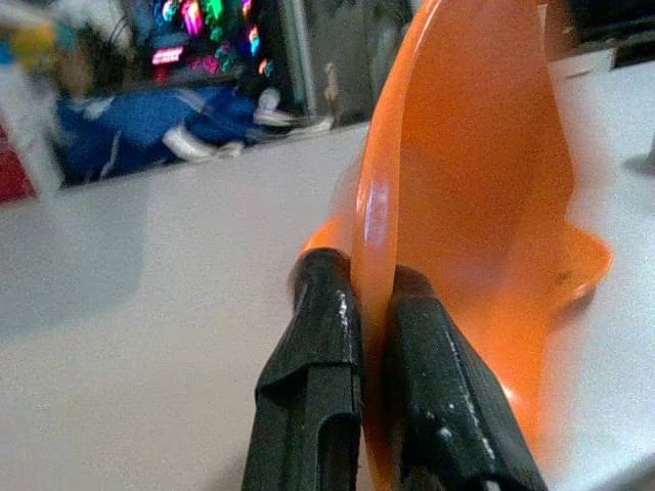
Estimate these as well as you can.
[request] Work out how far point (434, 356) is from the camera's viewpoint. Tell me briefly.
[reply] 6.4cm from the camera.
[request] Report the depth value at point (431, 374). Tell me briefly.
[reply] That's 6.2cm.
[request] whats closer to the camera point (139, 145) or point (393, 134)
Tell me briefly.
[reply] Point (393, 134), it seems.
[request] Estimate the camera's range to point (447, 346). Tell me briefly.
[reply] Roughly 6.5cm.
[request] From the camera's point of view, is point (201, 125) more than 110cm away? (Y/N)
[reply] N
